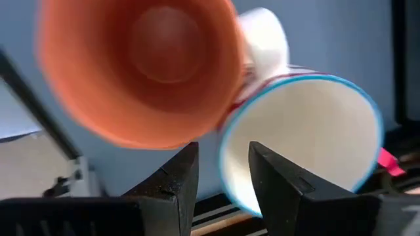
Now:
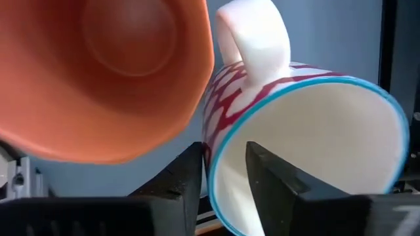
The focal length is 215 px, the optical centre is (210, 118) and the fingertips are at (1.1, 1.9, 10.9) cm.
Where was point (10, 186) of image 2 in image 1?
[71, 181]
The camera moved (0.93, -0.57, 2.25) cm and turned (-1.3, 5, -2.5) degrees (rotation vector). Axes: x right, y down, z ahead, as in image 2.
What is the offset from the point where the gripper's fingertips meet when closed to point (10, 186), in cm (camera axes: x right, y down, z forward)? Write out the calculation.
Match in image 1: (71, 181)
Lens distortion: small
Corrected for the turn = (71, 181) rotated by (1.3, -5, 2.5) degrees = (41, 173)
Parallax in x = 41 - 10 = 31 px
Pixels from centre = 41 - 210 = -169 px
Depth = (focal length · move right - pixels from centre · move ahead) / parallax = (215 · 0.93 - (-169) · 2.25) / 31 = (199.95 - (-380.25)) / 31 = 580.2 / 31 = 18.7 cm
Right of the camera ≈ -17.6 cm
Down from the camera ≈ 6.0 cm
Offset = (right, down, depth) - fingertips = (-17.6, 6.0, 18.7) - (1.1, 1.9, 10.9) = (-18.7, 4.1, 7.8) cm
Would the fingertips close on that exact spot? no
